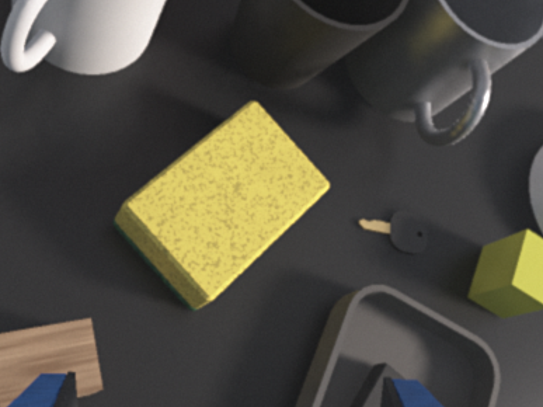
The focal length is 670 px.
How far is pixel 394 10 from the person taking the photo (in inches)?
14.15

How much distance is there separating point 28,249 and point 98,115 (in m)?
0.085

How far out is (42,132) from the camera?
0.355 meters

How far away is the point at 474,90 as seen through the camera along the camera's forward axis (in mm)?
378

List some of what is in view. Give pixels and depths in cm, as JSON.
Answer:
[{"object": "sponge", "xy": [220, 205], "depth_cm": 34.6}, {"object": "block", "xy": [44, 357], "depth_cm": 28.2}]

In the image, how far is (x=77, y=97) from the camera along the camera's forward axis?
0.369 m

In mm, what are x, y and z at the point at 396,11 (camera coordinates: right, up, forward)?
(65, 100, 357)

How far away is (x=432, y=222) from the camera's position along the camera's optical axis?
1.429 ft

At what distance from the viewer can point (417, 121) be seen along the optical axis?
0.427 m

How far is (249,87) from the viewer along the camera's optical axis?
1.360 feet

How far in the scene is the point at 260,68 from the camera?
402 mm

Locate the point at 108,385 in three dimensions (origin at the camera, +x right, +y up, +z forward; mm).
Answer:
(-81, -90, 327)
